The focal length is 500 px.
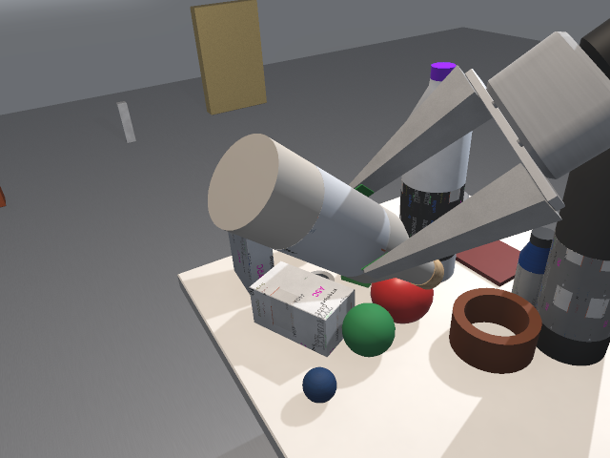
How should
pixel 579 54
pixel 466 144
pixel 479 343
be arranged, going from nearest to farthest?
pixel 579 54
pixel 479 343
pixel 466 144

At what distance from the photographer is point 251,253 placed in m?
0.684

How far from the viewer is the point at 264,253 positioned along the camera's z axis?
694 millimetres

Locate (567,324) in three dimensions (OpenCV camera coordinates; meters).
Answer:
(0.305, 0.111, 0.575)

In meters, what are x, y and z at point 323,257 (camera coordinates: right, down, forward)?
(0.012, 0.018, 0.321)

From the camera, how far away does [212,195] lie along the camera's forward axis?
0.992 feet

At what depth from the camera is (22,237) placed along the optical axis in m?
2.482

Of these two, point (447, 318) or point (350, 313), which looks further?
point (447, 318)

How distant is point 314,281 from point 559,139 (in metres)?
0.426

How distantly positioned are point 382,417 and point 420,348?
11.8 cm

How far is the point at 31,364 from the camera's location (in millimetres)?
1736

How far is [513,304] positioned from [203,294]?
43.8 cm

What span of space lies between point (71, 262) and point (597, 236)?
2.227 m

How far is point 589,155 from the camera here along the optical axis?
277 millimetres

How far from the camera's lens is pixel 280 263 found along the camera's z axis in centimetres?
70.0

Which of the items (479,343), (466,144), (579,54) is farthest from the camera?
(466,144)

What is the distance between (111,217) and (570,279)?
8.011 ft

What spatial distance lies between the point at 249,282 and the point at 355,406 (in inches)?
9.69

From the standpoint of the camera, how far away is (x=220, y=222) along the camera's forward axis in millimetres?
288

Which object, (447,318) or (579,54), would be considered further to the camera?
(447,318)

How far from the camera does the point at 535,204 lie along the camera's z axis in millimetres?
272

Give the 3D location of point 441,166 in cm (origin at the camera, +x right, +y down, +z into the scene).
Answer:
(17.7, -8.1, 64.2)

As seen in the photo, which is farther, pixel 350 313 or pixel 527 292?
pixel 527 292
